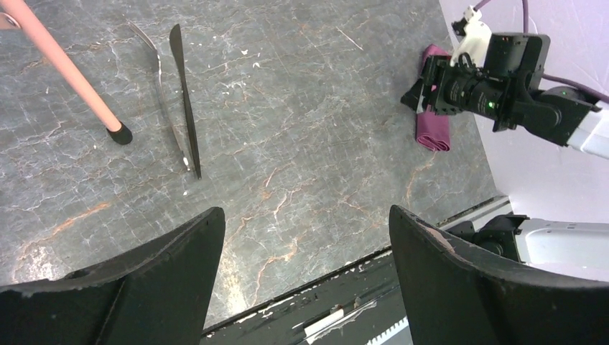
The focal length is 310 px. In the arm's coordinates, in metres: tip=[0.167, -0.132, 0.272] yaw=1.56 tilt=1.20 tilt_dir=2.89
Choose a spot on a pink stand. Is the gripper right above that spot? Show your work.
Pink stand: pixel (21, 19)
Where the gripper would land: (190, 237)
Gap right in the picture: about -0.149 m
Gap up in the picture: about 0.136 m
Picture right, in the arm's axes = (cos(yaw), sin(yaw)) = (cos(1.56), sin(1.56)) = (0.011, 1.000)
Picture up, in the arm's axes = (-sin(yaw), cos(yaw)) = (-1.000, 0.011)
Move = gap right * picture right + gap up * picture up = -0.149 * (0.011, 1.000) + 0.136 * (-1.000, 0.011) = (-0.138, -0.148) m
Target = tip + move = (0.167, -0.132) + (-0.138, -0.148) = (0.029, -0.280) m
Distance to move = sqrt((-0.138)^2 + (-0.148)^2) = 0.202 m
Lined up (within 0.02 m)? 0.202 >= 0.02, so no
